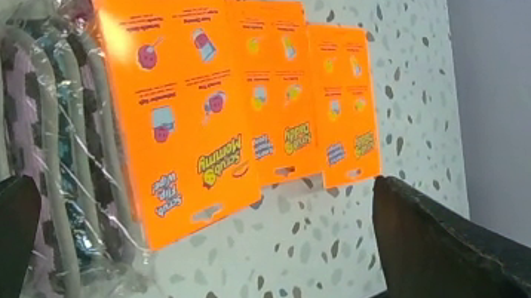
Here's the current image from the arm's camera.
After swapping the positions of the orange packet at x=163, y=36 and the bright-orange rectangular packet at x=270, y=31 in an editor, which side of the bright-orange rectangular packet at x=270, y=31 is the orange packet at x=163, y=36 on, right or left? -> right
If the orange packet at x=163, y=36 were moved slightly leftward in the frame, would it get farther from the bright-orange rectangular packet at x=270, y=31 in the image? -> yes
